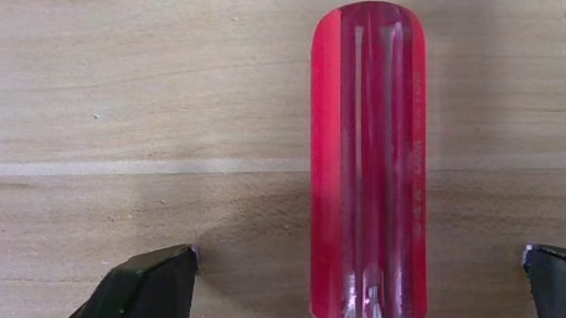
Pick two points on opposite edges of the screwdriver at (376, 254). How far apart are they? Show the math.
Real size ≈ 2.2 cm
Opposite edges: (311, 254), (426, 254)
Size in pixels = 426 − 311 = 115 px
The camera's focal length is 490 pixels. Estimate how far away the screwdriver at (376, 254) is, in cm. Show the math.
Distance from the camera = focal length × real size ÷ size in pixels = 490 × 2.2 ÷ 115 = 9.4 cm
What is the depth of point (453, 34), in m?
0.110
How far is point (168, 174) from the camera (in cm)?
10.9
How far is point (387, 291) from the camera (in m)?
0.089
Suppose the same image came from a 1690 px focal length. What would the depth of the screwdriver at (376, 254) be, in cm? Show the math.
Distance from the camera = focal length × real size ÷ size in pixels = 1690 × 2.2 ÷ 115 = 32.3 cm
